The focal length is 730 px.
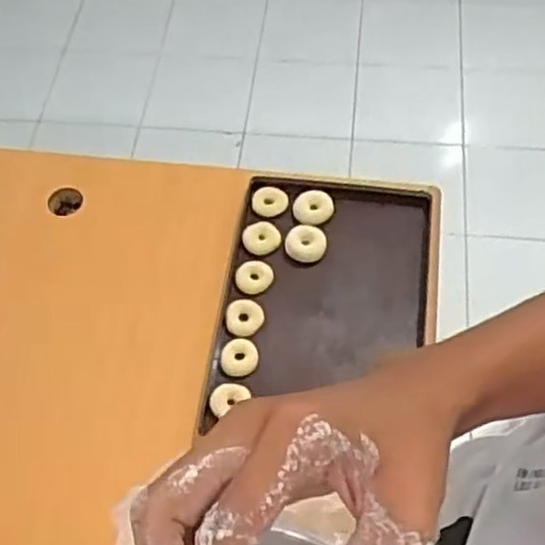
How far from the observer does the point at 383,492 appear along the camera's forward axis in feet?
0.858

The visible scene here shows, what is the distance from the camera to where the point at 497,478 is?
1.561 feet

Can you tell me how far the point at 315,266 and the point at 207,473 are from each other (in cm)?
67.1

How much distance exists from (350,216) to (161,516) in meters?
0.735

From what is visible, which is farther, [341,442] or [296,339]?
[296,339]

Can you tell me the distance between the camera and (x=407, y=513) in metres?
0.259

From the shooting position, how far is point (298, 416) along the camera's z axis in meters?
0.255

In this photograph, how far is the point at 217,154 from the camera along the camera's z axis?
6.516 ft

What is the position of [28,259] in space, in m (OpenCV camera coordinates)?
(-0.314, -0.016, 0.923)

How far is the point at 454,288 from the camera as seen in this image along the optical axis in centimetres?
177.2

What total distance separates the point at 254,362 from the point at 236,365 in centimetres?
2.0

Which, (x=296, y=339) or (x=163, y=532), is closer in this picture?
(x=163, y=532)

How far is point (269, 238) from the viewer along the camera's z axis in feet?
3.050

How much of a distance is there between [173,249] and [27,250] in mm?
187

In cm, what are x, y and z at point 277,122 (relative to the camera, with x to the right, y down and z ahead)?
(1.1, -40.0, 198.3)

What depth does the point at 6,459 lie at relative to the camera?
84.5cm

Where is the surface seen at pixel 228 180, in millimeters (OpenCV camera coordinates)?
(-60, -122, 989)

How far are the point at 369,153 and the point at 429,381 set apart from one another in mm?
1733

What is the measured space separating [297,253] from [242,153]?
1094 mm

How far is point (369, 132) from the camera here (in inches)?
83.43
